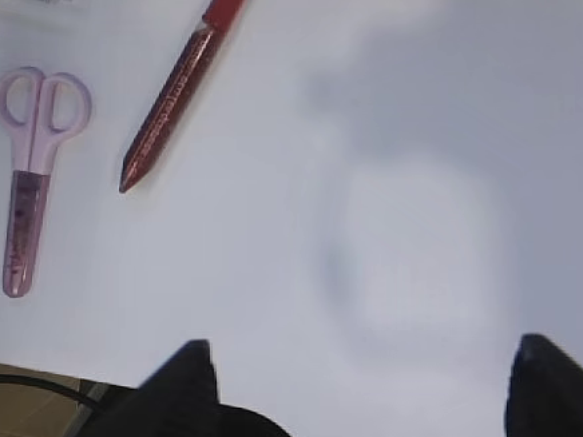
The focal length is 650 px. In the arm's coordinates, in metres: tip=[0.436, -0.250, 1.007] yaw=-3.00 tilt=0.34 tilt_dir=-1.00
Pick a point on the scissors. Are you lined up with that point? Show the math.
Scissors: at (34, 132)
Going straight down, the gripper lands at: (414, 220)
Offset right in the picture ≈ -0.203 m
Offset up in the picture ≈ 0.044 m
Picture right, in the arm's axes = (cos(yaw), sin(yaw)) = (cos(-3.00), sin(-3.00)) = (-0.990, -0.141)
Picture up, in the arm's axes = (-sin(yaw), cos(yaw)) = (0.141, -0.990)
Move = offset right × picture right + offset up × picture up = -0.203 × (-0.990, -0.141) + 0.044 × (0.141, -0.990) = (0.207, -0.015) m
Goal = tip + move = (0.436, -0.250) + (0.207, -0.015) = (0.643, -0.265) m
Distance to move = √(0.207² + (-0.015)²) = 0.208 m
Lined up (within 0.02 m)? 0.208 ≥ 0.02, so no
